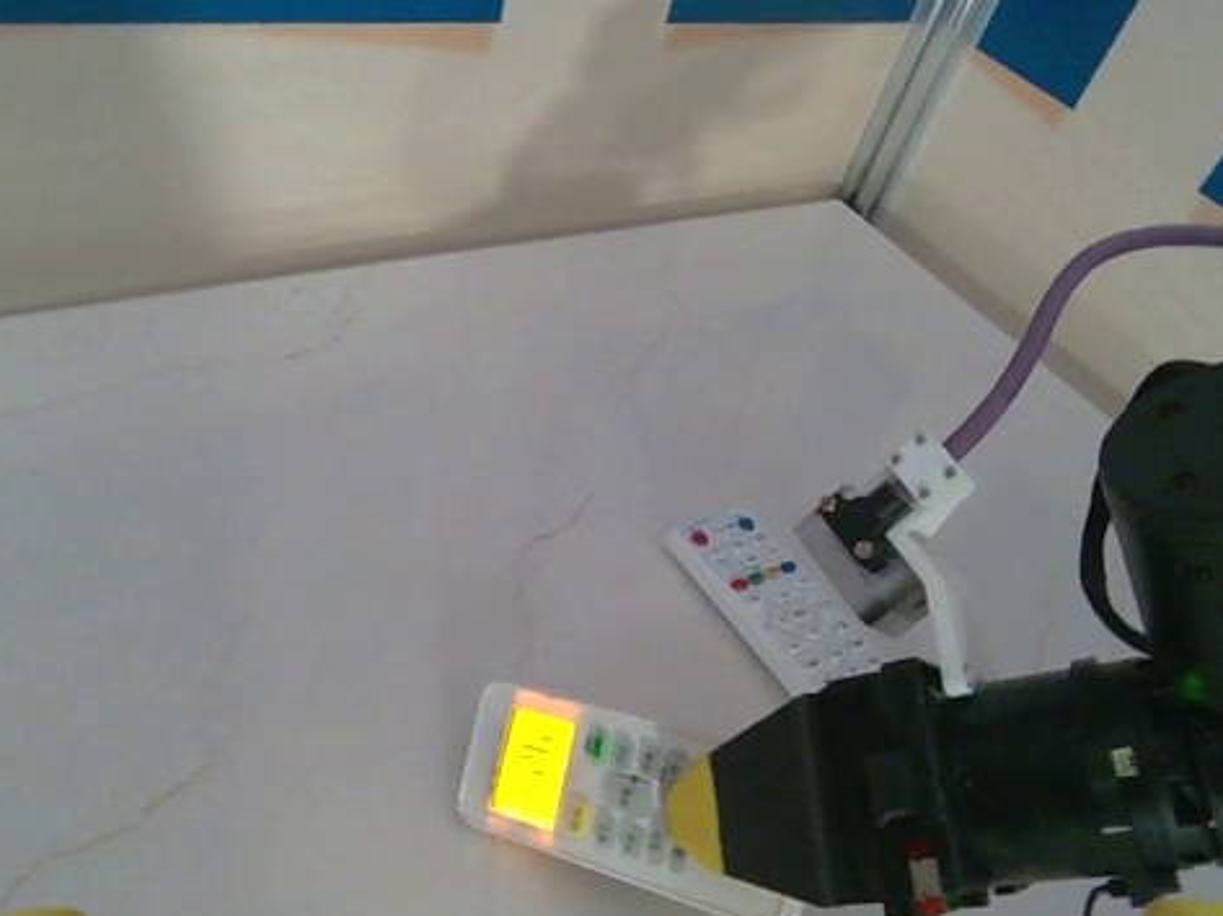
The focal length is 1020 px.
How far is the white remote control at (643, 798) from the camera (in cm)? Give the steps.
Real size ≈ 5.2 cm
Opposite edges: (614, 877), (668, 732)
Apparent size = √((668 - 614)² + (877 - 732)²) = 155 px
Distance from the camera = focal length · real size / apparent size = 1020 · 5.2 / 155 = 34.2 cm
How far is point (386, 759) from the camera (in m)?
0.389
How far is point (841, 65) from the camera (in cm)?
76.5
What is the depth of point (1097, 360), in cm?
77.3
